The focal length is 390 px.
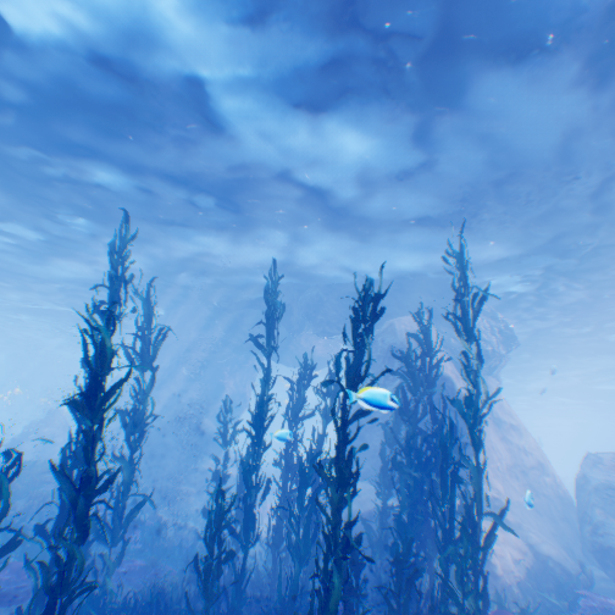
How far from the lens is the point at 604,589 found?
11.2m

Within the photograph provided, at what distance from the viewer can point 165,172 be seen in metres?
13.4

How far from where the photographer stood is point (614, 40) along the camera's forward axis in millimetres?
8433

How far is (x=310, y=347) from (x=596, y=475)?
14962mm

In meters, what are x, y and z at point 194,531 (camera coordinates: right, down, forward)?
(-4.89, 9.70, 15.92)

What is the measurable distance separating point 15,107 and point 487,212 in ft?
49.0

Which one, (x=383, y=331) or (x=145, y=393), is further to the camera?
(x=383, y=331)

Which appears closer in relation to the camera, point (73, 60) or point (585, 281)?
point (73, 60)

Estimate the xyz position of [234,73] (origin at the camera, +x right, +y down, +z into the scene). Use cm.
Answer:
(-176, -553, 975)

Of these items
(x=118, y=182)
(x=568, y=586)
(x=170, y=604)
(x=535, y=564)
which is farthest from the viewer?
(x=118, y=182)

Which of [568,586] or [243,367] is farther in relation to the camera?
[243,367]

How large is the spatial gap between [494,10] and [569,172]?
5.73 m

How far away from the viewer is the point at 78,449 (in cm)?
658

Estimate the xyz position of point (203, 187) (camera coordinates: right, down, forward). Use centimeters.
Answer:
(-370, -418, 1401)

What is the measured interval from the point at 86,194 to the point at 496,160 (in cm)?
1427

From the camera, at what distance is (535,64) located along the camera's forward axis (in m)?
8.99

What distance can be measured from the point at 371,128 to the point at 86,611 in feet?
42.4

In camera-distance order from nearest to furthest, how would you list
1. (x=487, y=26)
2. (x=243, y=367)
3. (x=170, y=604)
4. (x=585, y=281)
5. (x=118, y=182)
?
(x=170, y=604)
(x=487, y=26)
(x=118, y=182)
(x=585, y=281)
(x=243, y=367)

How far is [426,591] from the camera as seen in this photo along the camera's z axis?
746 centimetres

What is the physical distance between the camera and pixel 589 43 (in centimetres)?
851

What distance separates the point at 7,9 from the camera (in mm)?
8725

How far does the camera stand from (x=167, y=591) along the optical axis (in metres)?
9.18

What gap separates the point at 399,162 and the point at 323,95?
3170 millimetres
